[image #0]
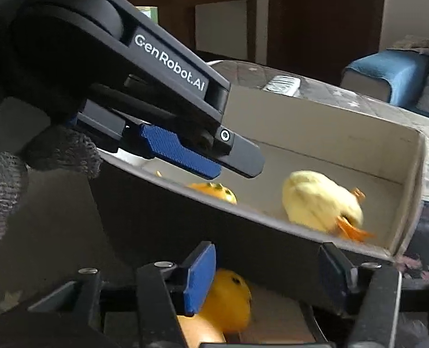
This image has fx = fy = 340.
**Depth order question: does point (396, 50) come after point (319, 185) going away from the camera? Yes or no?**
Yes.

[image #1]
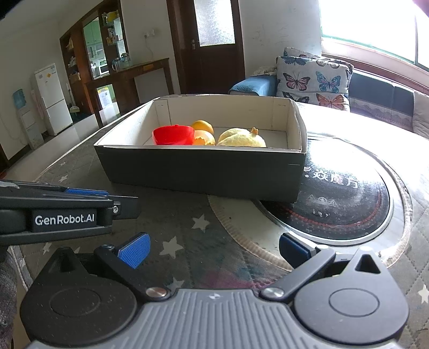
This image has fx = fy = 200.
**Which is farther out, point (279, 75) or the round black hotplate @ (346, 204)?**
I think point (279, 75).

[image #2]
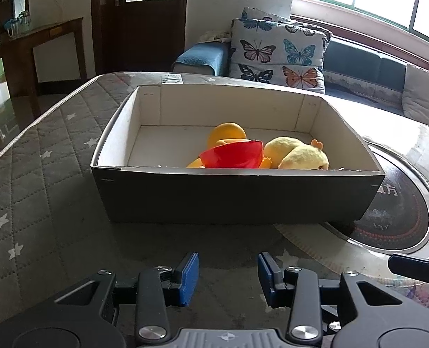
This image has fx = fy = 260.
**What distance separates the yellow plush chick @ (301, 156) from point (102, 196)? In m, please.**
0.195 m or so.

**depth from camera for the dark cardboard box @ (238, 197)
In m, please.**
I'd say 0.225 m.

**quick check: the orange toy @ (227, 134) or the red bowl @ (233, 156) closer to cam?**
The red bowl is nearer.

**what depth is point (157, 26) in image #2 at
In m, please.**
Point (157, 26) in image #2 sits about 1.966 m away.

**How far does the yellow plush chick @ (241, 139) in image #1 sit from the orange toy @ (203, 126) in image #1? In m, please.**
Around 0.093 m.

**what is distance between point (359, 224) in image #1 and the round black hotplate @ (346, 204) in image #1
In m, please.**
Just about 0.035 m.

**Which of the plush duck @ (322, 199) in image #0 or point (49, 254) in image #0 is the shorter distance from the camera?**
the plush duck @ (322, 199) in image #0

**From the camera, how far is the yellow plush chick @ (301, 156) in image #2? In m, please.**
Close to 0.253 m.

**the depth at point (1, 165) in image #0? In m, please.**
0.118 m, roughly.

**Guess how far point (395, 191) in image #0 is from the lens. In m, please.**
Roughly 0.327 m from the viewpoint.

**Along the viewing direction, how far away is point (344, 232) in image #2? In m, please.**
The depth is 0.256 m.

